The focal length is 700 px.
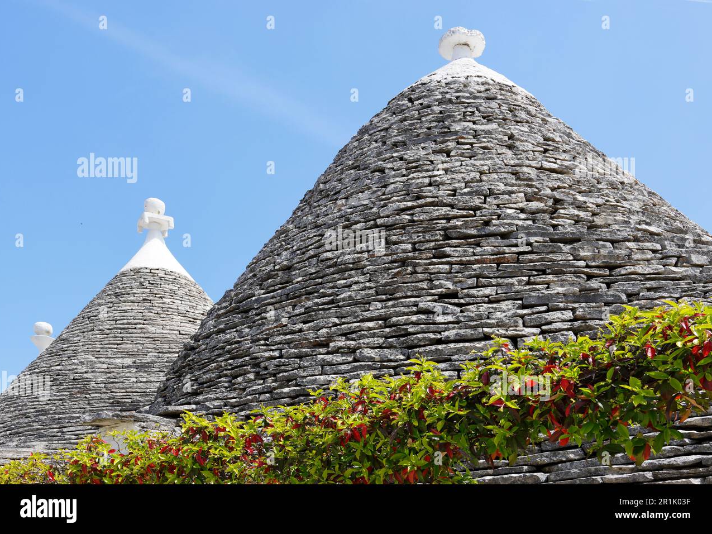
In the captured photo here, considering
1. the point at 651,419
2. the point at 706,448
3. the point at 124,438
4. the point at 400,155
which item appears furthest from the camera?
the point at 400,155

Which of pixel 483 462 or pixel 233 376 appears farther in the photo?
pixel 233 376

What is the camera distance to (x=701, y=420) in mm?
5265

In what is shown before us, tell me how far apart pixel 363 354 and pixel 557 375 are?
291 cm

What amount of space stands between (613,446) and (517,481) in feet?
5.77

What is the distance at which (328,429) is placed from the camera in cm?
477

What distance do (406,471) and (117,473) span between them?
8.62 ft

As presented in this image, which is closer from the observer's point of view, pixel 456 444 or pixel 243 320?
pixel 456 444

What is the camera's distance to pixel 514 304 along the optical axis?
654 centimetres

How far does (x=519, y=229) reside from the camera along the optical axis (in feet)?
23.7

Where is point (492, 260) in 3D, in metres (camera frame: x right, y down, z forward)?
(1.37, -0.06, 6.97)

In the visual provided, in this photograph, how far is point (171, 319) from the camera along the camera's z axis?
46.9 feet

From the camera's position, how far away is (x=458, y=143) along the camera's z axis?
27.9ft

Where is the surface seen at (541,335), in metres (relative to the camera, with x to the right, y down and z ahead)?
(1.66, 0.62, 6.24)

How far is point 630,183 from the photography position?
8246mm

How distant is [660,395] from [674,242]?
4.11 m

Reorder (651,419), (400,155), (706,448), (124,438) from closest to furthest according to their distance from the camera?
(651,419)
(706,448)
(124,438)
(400,155)

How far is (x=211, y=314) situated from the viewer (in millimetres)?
9146

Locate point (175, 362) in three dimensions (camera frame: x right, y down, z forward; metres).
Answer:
(-2.40, 1.27, 9.25)

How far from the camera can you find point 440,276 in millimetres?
6989

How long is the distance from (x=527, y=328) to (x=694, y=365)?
273cm

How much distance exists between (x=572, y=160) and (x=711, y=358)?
5.18 metres

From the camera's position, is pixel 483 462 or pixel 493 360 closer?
pixel 493 360
